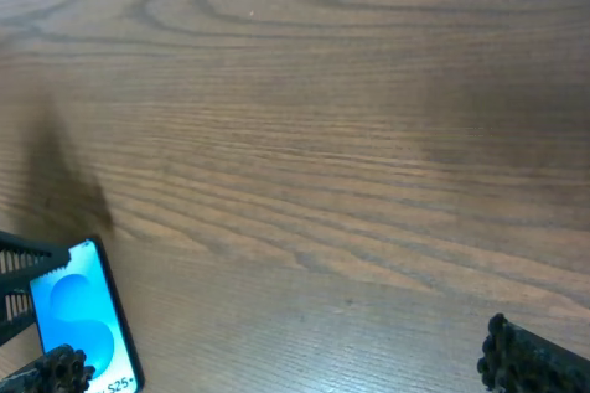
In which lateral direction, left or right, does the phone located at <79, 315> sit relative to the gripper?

I'd say left.

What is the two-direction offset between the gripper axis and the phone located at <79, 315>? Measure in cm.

Move the gripper 17.0 centimeters left and 15.5 centimeters down.

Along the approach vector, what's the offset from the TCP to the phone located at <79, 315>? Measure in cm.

Around 21.9 centimeters forward.

